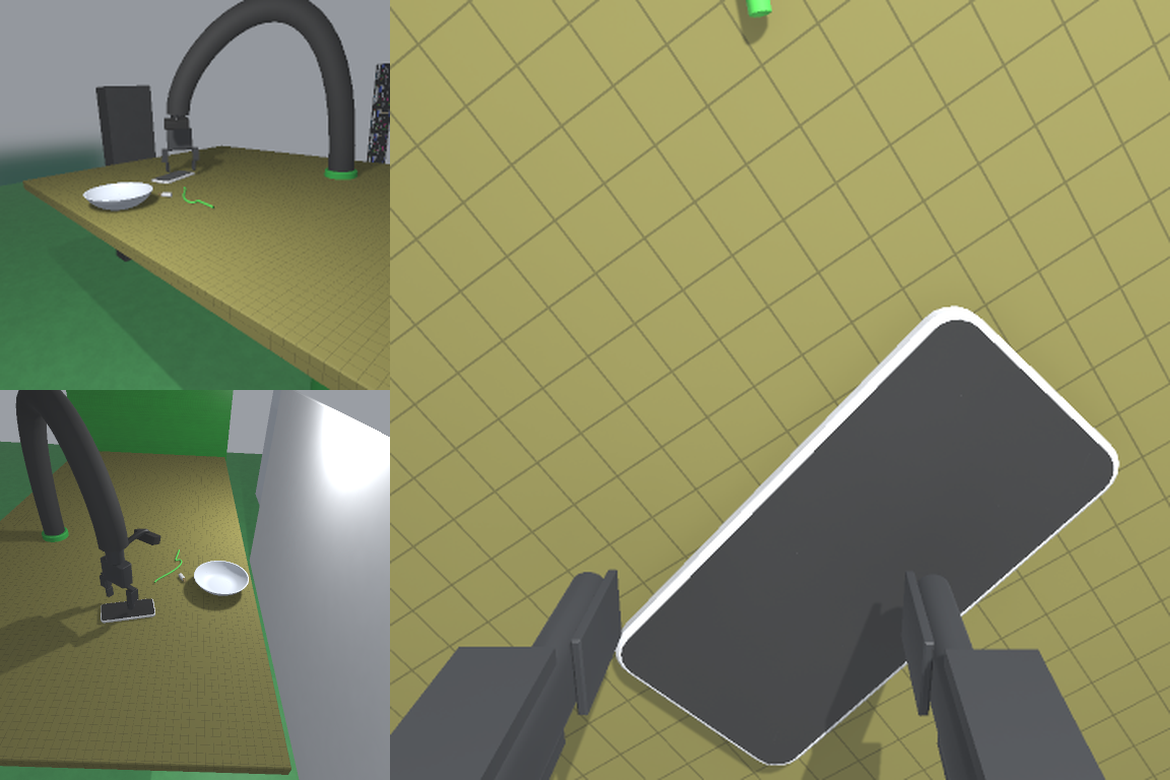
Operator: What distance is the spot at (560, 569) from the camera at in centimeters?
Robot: 19.4
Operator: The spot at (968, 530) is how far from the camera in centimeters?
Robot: 17.6
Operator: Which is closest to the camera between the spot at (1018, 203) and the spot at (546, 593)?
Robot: spot at (1018, 203)
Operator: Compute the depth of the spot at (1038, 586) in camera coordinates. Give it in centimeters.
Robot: 19.0
